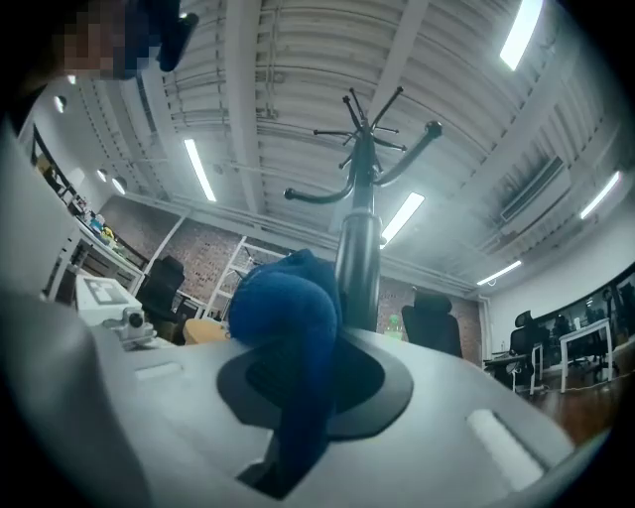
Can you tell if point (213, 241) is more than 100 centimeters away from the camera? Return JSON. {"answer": true}
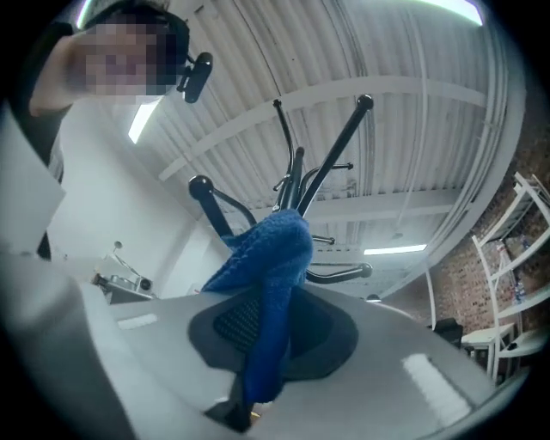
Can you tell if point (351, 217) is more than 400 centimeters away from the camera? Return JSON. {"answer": false}
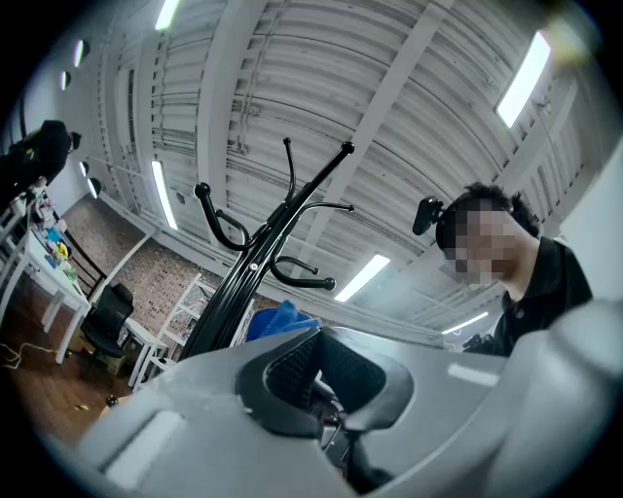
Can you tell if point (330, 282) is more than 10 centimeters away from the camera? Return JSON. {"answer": true}
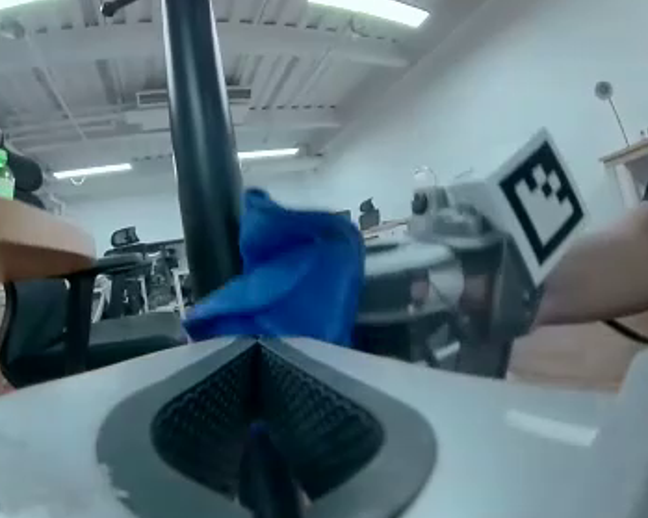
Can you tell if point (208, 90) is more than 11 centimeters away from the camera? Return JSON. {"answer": true}
